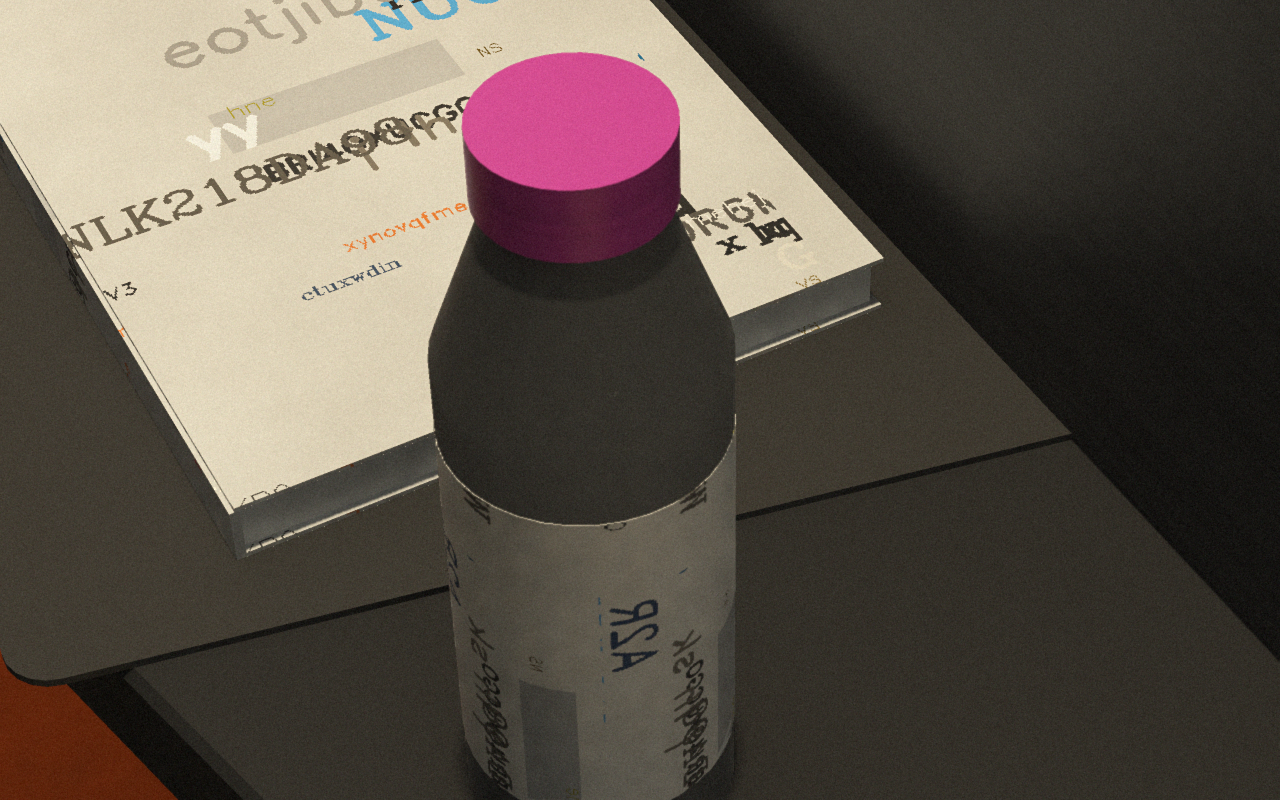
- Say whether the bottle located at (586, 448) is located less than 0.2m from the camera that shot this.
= no
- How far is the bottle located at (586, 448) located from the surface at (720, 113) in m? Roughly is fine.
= 0.20
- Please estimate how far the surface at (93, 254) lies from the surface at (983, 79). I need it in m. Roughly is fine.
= 0.18
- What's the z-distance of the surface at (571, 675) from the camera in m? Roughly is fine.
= 0.44
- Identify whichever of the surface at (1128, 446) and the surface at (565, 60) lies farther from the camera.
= surface at (1128, 446)
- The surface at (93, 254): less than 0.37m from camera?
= no
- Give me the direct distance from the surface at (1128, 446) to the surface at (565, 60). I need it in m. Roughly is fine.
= 0.17
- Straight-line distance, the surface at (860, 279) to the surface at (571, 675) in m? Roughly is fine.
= 0.15
